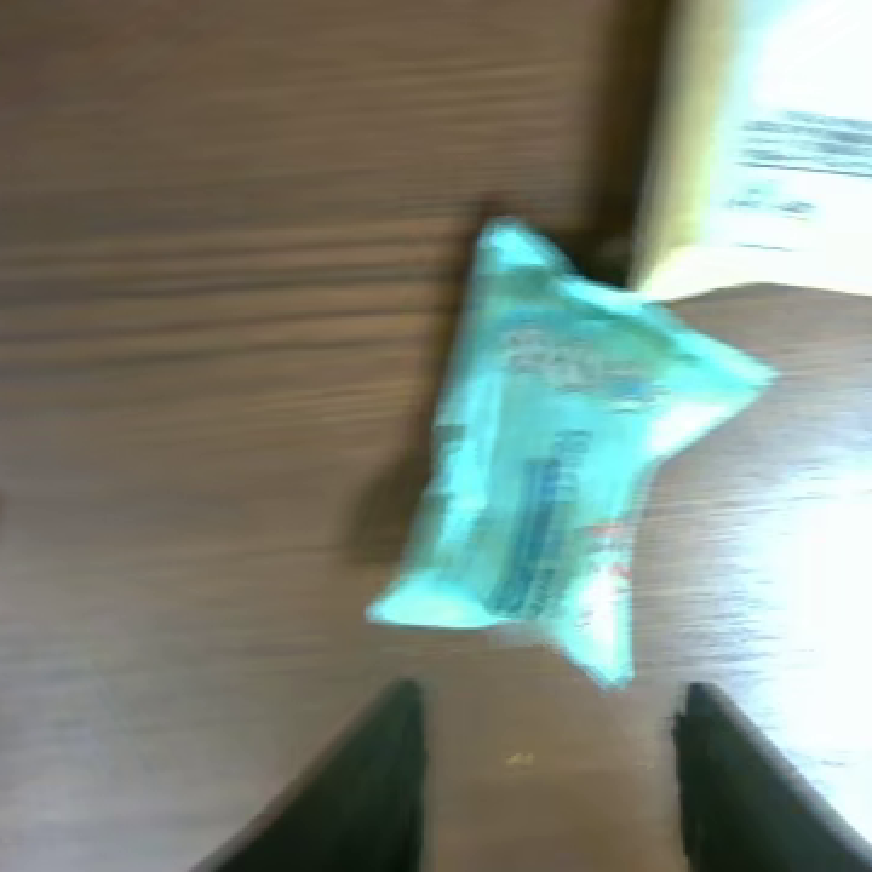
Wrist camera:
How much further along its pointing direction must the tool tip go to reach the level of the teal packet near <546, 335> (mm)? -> Approximately 136 mm.
